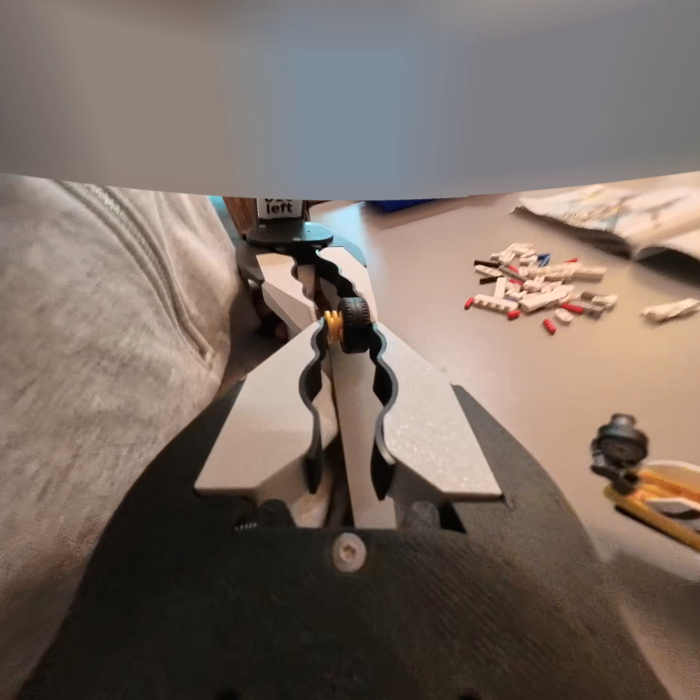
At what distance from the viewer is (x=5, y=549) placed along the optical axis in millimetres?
79

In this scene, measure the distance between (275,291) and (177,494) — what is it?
0.449 ft

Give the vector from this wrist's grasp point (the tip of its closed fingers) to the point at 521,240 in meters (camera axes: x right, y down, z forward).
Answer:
(0.213, -0.122, 0.213)

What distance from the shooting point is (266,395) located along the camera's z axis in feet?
0.29

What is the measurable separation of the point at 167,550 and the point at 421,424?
2.39 inches

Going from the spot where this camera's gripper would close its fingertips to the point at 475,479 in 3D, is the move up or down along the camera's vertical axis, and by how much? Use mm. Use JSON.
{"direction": "down", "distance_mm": 44}

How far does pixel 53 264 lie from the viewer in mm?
96

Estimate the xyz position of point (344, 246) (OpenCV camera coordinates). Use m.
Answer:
(-0.005, -0.084, 0.240)

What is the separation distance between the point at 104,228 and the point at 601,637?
0.17 meters

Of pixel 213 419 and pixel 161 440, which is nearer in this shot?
pixel 213 419

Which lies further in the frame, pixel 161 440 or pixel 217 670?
pixel 161 440

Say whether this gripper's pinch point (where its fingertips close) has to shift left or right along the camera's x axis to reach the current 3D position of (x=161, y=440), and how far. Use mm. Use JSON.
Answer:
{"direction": "left", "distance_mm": 84}

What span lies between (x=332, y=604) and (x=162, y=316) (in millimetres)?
137

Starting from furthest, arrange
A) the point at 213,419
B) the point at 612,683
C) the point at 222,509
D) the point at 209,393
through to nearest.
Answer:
the point at 209,393 → the point at 213,419 → the point at 222,509 → the point at 612,683

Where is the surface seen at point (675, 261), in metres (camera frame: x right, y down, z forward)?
(0.305, -0.083, 0.275)

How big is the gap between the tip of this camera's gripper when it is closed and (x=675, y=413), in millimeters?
199

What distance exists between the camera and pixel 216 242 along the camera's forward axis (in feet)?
0.70

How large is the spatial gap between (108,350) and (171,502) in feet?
0.25

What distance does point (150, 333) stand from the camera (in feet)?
0.41

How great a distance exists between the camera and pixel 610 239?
0.31 m

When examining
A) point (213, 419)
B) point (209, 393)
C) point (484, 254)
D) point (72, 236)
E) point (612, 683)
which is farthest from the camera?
point (484, 254)

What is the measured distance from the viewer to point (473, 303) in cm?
28.9

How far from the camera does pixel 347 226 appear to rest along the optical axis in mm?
536

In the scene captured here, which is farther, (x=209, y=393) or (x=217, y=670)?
(x=209, y=393)

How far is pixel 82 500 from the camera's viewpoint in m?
0.10

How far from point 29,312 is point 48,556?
7.3 cm

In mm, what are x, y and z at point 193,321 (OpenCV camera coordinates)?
(-91, -17, 171)
